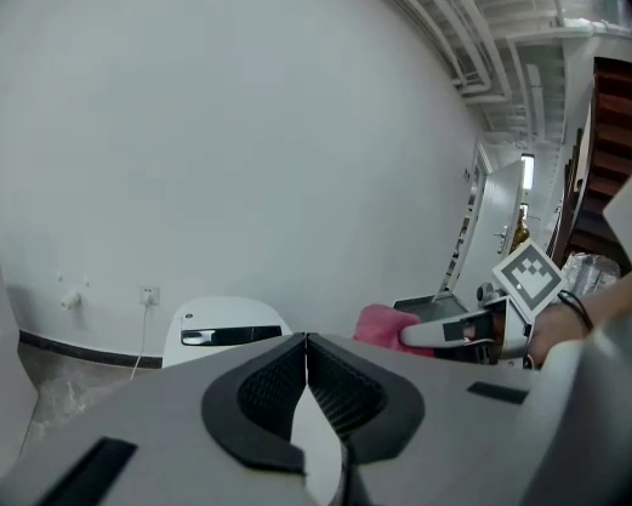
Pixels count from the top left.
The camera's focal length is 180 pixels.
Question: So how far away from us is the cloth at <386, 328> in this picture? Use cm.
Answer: 22.3 centimetres from the camera.

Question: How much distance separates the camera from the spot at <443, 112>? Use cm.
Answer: I'd estimate 114.2 centimetres.

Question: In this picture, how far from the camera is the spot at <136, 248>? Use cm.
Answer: The camera is 48.9 centimetres from the spot at <136, 248>.

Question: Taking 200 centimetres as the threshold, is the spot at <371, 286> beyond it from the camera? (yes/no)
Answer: no

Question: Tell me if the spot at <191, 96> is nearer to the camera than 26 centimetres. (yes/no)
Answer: no

